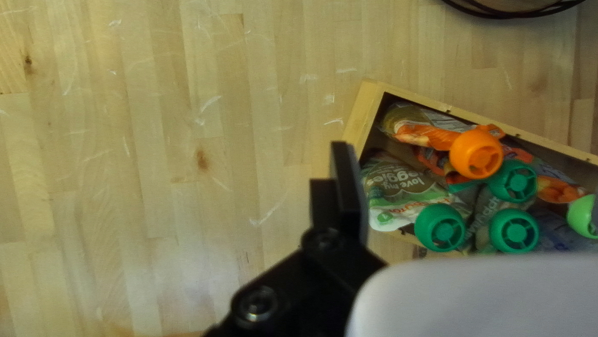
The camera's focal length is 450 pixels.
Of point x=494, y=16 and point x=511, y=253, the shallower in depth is point x=511, y=253.
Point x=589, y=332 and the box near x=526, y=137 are 345 mm apart.
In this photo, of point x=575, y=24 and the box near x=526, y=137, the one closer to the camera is the box near x=526, y=137.
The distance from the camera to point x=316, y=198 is 143 mm.
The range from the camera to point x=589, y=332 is 72 mm.
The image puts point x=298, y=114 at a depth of 438 mm.
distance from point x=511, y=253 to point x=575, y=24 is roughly 283 mm
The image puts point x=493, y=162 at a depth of 290 mm.
